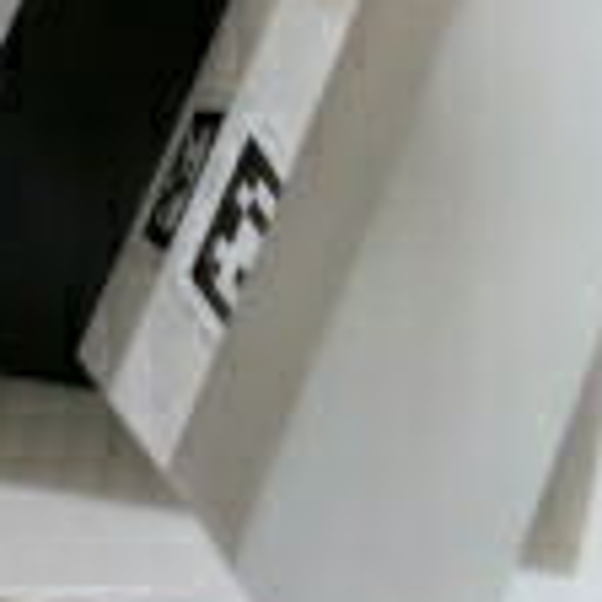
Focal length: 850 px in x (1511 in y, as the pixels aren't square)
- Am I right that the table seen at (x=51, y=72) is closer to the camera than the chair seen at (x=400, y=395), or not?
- No
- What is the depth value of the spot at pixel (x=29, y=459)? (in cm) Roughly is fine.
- 21 centimetres
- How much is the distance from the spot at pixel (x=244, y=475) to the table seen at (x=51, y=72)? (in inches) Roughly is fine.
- 5 inches
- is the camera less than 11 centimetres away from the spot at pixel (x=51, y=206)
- No
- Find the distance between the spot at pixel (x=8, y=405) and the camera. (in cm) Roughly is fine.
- 22 centimetres
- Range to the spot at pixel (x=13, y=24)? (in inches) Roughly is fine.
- 8 inches
